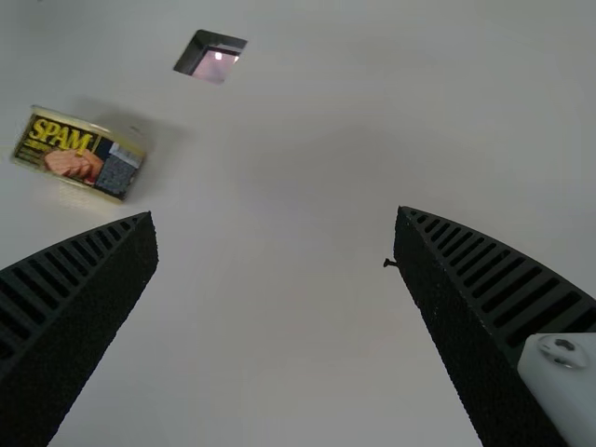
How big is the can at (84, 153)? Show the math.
Actual span ≈ 9.7 cm
Edge pixels: (23, 131), (135, 173)
Span in the image = √((135 - 23)² + (173 - 131)²) = 120 px
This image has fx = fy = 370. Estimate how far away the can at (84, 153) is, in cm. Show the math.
Depth = focal length · actual span / span in the image = 370 · 9.7 / 120 = 29.9 cm
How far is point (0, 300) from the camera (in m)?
0.074
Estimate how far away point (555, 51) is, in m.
0.270
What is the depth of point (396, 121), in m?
0.285
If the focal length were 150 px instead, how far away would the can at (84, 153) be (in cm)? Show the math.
Depth = focal length · actual span / span in the image = 150 · 9.7 / 120 = 12.1 cm
